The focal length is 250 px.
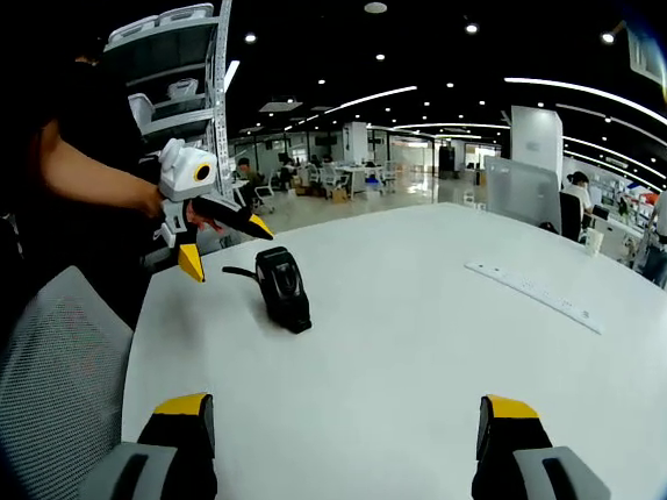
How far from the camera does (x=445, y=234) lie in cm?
57.9

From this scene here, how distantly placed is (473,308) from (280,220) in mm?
3560

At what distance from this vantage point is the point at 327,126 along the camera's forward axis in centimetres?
534.8

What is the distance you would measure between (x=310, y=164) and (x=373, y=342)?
5310 mm

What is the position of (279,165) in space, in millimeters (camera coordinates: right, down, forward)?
(-1253, -1966, 5389)

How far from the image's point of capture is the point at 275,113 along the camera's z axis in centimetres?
512.3

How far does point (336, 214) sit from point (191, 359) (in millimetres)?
3504

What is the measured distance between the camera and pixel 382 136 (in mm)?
5179

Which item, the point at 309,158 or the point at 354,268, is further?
the point at 309,158

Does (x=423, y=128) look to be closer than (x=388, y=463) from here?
No

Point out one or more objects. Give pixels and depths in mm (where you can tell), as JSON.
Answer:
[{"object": "tape measure", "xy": [282, 287], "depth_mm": 279}, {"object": "grey mesh chair", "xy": [42, 377]}]

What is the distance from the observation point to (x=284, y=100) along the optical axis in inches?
179.19

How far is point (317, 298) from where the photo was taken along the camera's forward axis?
0.347m

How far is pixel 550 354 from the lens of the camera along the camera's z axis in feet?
0.600

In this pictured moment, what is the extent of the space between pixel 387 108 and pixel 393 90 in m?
0.893

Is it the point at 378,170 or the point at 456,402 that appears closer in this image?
the point at 456,402

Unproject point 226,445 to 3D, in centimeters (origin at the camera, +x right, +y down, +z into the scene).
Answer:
(-9.1, 15.4, 13.8)

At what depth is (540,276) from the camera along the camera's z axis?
347 mm
